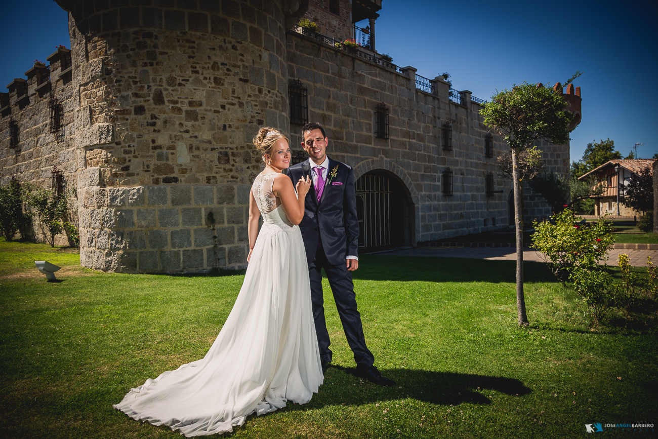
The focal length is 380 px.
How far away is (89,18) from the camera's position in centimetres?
842

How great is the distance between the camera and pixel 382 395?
9.60ft

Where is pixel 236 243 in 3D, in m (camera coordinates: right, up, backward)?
(-2.20, -0.56, -8.88)

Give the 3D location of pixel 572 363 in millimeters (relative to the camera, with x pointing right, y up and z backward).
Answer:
(2264, -1340, -3484)

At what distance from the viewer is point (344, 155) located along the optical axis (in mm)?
12188

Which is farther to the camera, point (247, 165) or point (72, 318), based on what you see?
point (247, 165)

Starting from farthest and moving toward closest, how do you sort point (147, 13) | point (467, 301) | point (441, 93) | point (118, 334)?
point (441, 93) → point (147, 13) → point (467, 301) → point (118, 334)

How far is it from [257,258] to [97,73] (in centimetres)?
774

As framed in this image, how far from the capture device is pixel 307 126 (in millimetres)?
3355

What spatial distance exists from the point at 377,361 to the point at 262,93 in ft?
24.1

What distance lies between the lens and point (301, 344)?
3.02 m

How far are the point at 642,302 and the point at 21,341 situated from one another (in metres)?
7.33

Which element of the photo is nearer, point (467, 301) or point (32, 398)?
point (32, 398)

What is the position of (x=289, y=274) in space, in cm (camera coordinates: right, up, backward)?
(-32, -44, -304)

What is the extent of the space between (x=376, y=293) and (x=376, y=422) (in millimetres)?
3845

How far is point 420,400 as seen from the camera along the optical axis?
2842 millimetres

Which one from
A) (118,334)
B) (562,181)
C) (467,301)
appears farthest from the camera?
(562,181)

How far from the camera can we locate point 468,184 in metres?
18.4

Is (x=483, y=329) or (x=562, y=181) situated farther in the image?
(x=562, y=181)

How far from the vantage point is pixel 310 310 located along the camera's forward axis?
3088 mm

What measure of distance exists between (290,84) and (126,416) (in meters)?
9.69

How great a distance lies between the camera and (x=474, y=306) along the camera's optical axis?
18.1 feet

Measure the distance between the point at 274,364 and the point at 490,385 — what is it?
1.78 metres
